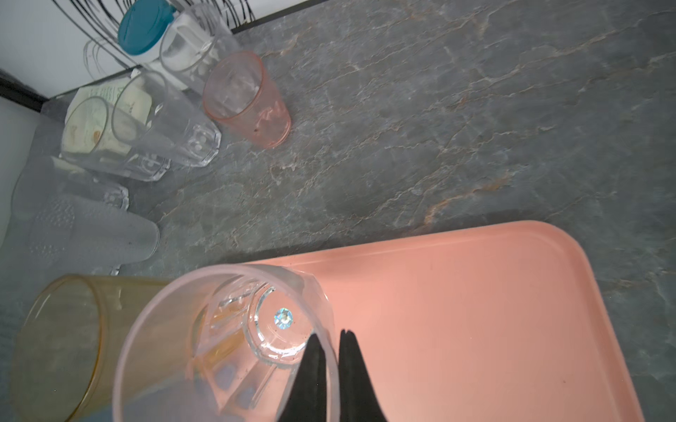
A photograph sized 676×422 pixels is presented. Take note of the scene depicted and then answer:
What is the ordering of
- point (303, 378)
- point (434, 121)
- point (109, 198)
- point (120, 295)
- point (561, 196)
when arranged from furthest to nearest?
point (109, 198) > point (434, 121) > point (561, 196) > point (120, 295) > point (303, 378)

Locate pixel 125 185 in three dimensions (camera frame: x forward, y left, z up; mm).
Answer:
(381, 330, 36)

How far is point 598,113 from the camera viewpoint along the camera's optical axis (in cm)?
20.5

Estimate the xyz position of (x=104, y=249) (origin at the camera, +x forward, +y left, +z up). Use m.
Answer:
(0.267, 0.255, -0.042)

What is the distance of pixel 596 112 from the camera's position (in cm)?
20.5

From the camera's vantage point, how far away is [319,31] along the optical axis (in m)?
0.32

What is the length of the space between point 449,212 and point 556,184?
0.09 metres

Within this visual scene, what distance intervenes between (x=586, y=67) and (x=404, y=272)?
0.787ft

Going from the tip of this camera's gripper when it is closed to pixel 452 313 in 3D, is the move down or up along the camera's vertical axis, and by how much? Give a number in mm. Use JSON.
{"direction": "down", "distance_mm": 33}

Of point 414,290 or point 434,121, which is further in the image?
point 434,121

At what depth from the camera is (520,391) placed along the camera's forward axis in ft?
0.59

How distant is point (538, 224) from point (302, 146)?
240 millimetres

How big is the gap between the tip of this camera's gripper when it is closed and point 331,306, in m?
0.15

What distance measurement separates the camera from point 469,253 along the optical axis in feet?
0.69

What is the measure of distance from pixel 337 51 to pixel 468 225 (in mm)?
252

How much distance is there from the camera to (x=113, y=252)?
280 mm

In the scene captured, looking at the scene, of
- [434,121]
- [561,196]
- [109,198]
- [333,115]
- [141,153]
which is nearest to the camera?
[561,196]

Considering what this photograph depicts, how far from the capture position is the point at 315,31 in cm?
32.3

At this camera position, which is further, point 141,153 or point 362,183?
point 141,153

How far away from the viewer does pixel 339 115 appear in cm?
28.4

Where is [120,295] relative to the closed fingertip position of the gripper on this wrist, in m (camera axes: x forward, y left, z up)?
(0.060, 0.136, -0.002)

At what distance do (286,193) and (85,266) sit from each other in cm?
23.2

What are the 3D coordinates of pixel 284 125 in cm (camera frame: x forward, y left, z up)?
(28.4, 5.5, 9.5)

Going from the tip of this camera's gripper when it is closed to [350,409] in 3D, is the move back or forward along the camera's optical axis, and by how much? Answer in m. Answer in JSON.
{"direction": "back", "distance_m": 0.036}

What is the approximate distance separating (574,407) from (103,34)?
772 mm

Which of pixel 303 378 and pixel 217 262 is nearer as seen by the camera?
pixel 303 378

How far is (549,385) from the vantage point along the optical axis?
176mm
